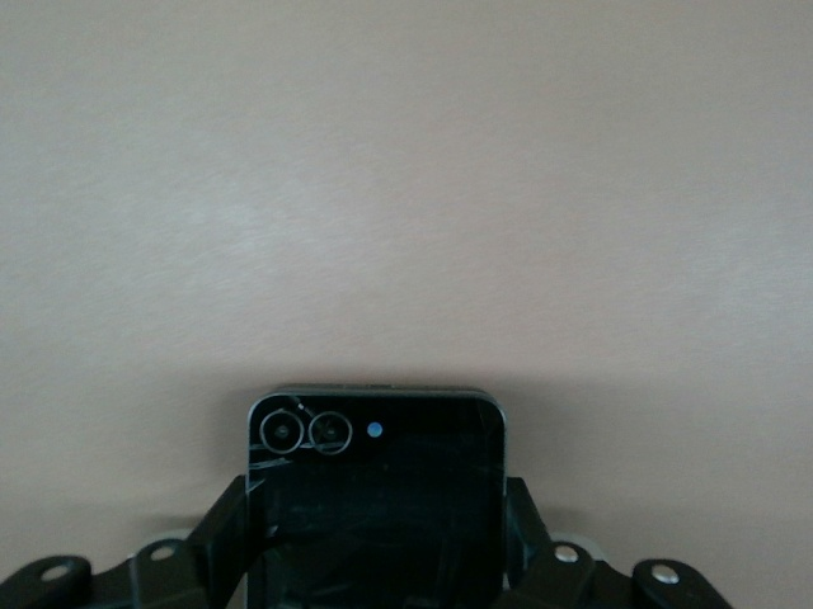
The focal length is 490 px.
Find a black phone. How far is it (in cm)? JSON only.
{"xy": [376, 482], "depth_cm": 13.2}
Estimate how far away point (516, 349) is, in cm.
16.1
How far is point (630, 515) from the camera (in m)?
0.17
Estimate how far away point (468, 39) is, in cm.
16.0
